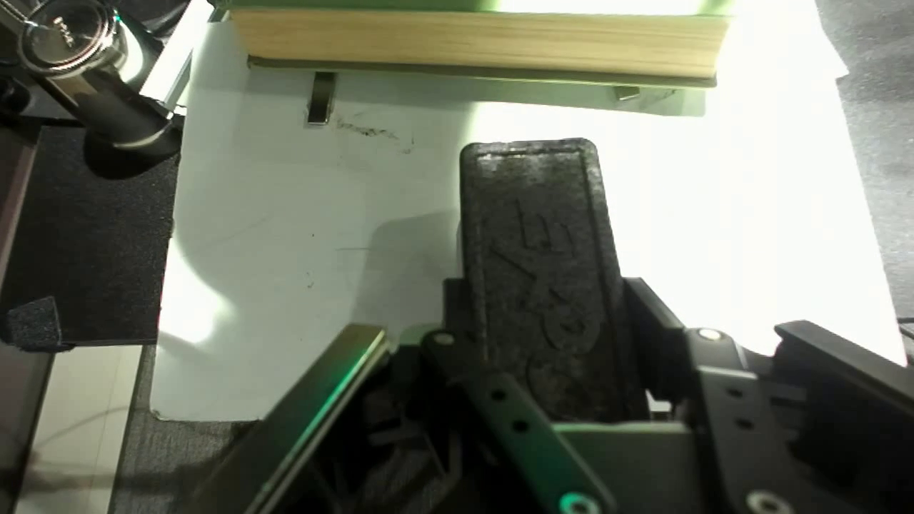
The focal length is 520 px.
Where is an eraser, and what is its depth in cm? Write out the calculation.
Position in the image: (531, 222)
Edges: (469, 299), (619, 269)
Size in the image = √((619 - 469)² + (299 - 269)²) = 153 px
True size ≈ 4.5 cm
Distance from the camera = focal length × true size / size in the image = 520 × 4.5 / 153 = 15.3 cm
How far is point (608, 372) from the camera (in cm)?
14.3
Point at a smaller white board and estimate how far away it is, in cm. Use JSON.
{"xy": [271, 286], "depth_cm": 23.1}
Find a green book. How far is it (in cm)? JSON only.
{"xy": [464, 47], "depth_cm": 22.3}
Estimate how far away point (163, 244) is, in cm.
29.8
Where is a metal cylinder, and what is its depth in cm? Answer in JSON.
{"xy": [68, 42], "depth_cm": 25.8}
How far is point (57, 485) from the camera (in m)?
1.066
